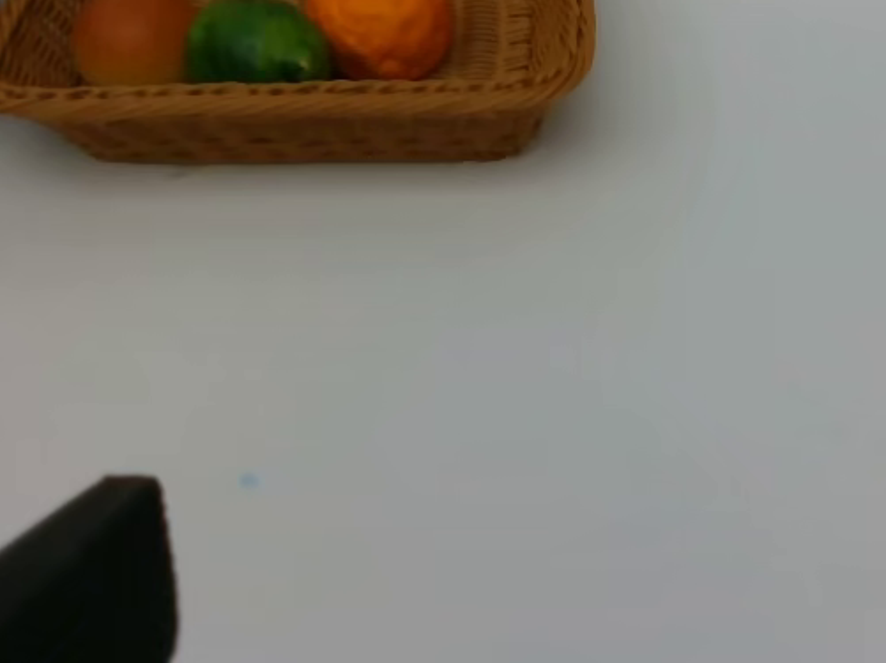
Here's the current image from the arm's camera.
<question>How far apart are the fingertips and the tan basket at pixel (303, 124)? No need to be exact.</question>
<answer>42 centimeters</answer>
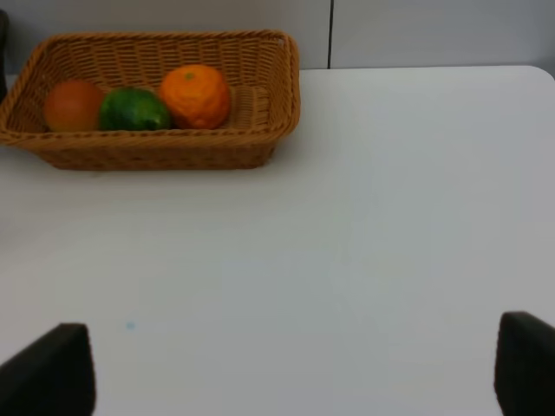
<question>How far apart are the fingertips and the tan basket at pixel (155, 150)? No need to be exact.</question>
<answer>42 centimeters</answer>
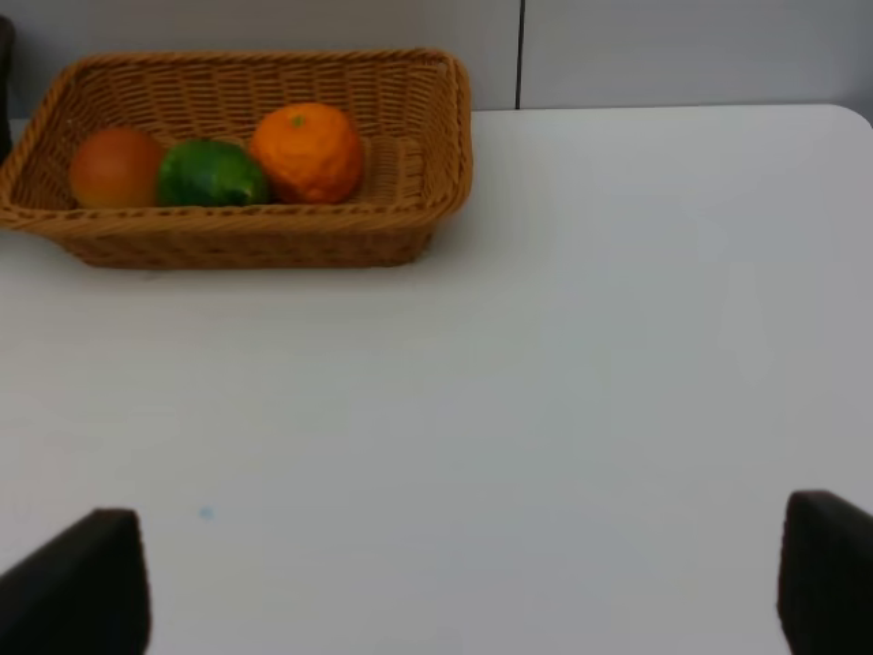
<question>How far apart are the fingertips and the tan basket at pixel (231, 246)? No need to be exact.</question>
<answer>43 centimeters</answer>
